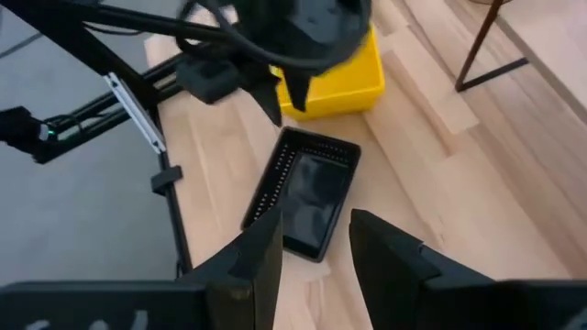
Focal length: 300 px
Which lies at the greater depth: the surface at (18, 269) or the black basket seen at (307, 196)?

the surface at (18, 269)

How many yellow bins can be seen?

One

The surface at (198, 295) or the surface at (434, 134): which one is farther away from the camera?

the surface at (434, 134)

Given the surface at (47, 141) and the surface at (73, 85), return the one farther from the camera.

the surface at (73, 85)

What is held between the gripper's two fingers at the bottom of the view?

Nothing

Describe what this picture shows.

A wrist camera looks past two dark gripper fingers at a black basket and a yellow bin on a light wooden surface, with blurry black robotic equipment and cables nearby.

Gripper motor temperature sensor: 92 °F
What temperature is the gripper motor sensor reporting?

The gripper motor sensor is reporting 92 °F.

